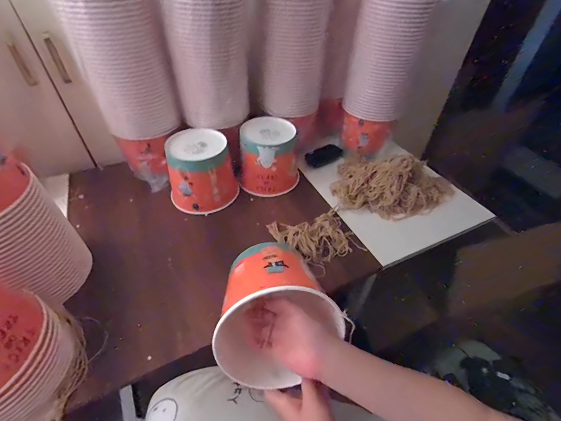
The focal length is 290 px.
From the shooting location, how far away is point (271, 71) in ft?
2.380

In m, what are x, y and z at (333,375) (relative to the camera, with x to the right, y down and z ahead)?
(0.066, 0.206, 0.360)

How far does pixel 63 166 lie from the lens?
80.4cm

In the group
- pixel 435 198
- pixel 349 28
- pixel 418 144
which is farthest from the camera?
pixel 418 144

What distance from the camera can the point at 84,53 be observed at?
530 millimetres

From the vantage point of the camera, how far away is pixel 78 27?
496mm

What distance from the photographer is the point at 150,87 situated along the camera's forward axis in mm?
600

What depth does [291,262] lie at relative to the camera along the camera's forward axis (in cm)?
40.5

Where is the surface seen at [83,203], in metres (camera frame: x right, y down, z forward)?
(-0.476, -0.017, 0.695)

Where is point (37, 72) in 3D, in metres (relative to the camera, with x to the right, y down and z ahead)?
(-0.554, -0.314, 0.654)

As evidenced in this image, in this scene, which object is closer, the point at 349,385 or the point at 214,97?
the point at 349,385

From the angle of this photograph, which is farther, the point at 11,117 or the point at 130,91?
the point at 11,117

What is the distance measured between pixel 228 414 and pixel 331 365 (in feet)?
0.485

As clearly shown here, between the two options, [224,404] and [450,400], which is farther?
[224,404]

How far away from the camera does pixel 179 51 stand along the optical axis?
579 millimetres

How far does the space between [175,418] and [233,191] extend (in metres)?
0.454

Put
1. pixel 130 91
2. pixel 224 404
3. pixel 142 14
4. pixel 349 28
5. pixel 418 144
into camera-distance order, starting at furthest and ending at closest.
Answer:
pixel 418 144 > pixel 349 28 > pixel 130 91 > pixel 142 14 > pixel 224 404

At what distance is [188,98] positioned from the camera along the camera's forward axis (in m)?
0.652

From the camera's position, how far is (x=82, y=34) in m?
0.504

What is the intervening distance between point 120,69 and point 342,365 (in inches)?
25.37

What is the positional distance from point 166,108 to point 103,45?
15.2 cm

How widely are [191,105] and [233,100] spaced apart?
0.096m

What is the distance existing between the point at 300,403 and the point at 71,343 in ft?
1.189
